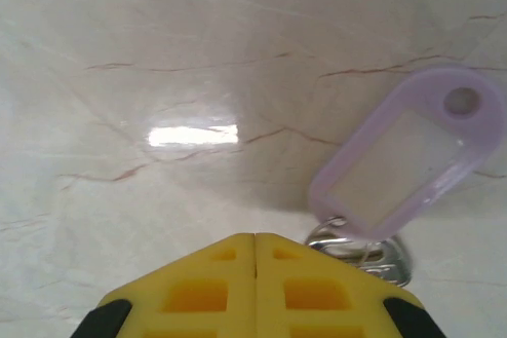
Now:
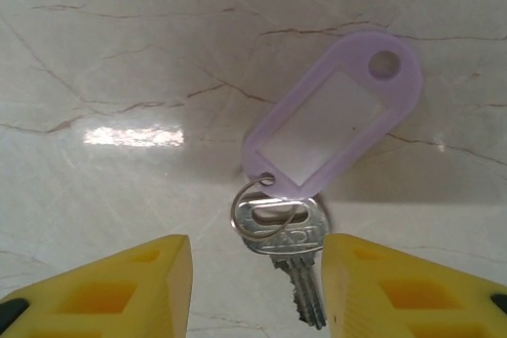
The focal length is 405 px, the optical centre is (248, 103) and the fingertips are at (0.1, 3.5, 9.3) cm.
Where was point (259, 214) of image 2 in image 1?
[332, 252]
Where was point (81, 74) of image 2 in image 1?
[139, 126]
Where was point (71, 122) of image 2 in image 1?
[135, 171]
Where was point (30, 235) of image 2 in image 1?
[109, 271]
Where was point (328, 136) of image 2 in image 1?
[402, 176]
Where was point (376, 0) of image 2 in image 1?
[447, 32]
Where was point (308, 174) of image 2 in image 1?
[381, 214]
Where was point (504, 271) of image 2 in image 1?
out of view
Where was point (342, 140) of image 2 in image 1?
[417, 180]
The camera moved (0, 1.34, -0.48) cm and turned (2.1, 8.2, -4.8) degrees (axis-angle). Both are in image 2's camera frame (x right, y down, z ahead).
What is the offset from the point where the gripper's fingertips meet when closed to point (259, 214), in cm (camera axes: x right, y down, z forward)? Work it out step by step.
Same point in image 1: (332, 252)
Lens distortion: small
Without the rotation = (332, 252) rotated by (-2.1, -8.2, 4.8) degrees = (260, 270)
Disparity in y = 270 - 214 = 56 px
Pixels from centre = 270 - 103 = 167 px
Depth = (focal length · move down - pixels from centre · move ahead) / disparity = (405 · 1.34 - 167 · (-0.48)) / 56 = (542.7 - (-80.16)) / 56 = 622.86 / 56 = 11.1 cm
Right of the camera = (x - centre x) · depth / focal length = (259 - 248) · 11.1 / 405 = 0.3 cm
Down from the camera = (y - centre y) · depth / focal length = (214 - 103) · 11.1 / 405 = 3.0 cm
Offset = (right, down, depth) - fingertips = (0.3, 3.0, 11.1) - (0.1, 3.5, 9.3) = (0.2, -0.5, 1.8) cm
Is that point where the fingertips would close? no
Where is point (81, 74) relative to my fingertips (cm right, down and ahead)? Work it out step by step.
Same point in image 1: (139, 126)
Lens distortion: small
Without the rotation = (139, 126) rotated by (-2.1, -8.2, 4.8) degrees = (71, 130)
Disparity in y = 130 - 74 = 56 px
Pixels from centre = 130 - 103 = 27 px
Depth = (focal length · move down - pixels from centre · move ahead) / disparity = (405 · 1.34 - 27 · (-0.48)) / 56 = (542.7 - (-12.96)) / 56 = 555.66 / 56 = 9.9 cm
Right of the camera = (x - centre x) · depth / focal length = (81 - 248) · 9.9 / 405 = -4.1 cm
Down from the camera = (y - centre y) · depth / focal length = (74 - 103) · 9.9 / 405 = -0.7 cm
Offset = (right, down, depth) - fingertips = (-4.1, -0.7, 9.9) - (0.1, 3.5, 9.3) = (-4.2, -4.2, 0.6) cm
Is that point where the fingertips would close? no
